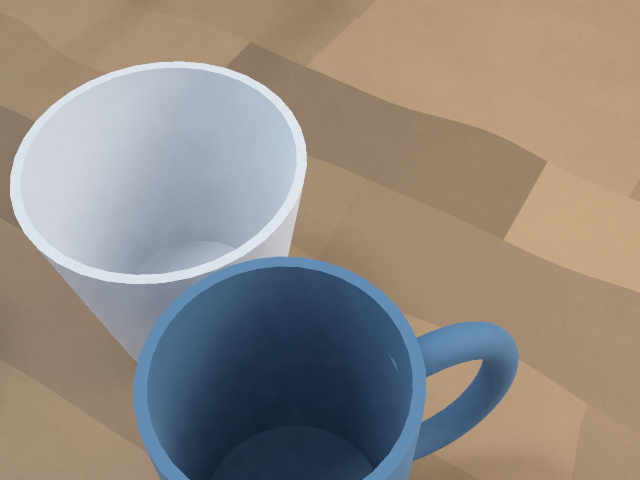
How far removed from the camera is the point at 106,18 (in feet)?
1.347

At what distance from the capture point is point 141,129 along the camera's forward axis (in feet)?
0.923

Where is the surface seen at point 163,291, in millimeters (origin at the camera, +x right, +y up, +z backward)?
(-43, -14, -222)

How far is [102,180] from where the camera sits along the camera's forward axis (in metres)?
0.283

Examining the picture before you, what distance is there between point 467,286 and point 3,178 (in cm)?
20.1

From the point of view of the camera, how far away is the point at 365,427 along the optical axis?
25.2 cm

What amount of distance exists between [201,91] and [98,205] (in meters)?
0.055

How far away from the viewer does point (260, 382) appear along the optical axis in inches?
9.70

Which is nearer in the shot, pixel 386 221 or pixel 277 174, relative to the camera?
pixel 277 174

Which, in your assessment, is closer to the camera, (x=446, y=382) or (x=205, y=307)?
(x=205, y=307)

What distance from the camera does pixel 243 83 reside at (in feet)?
0.863

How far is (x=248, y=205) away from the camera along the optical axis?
299mm

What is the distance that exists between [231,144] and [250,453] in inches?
4.17

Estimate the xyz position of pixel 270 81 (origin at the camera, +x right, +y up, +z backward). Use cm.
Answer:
(-2.3, 7.5, -38.3)

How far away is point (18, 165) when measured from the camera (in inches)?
9.54

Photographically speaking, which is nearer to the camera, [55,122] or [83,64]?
[55,122]

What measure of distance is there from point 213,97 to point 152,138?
0.029m
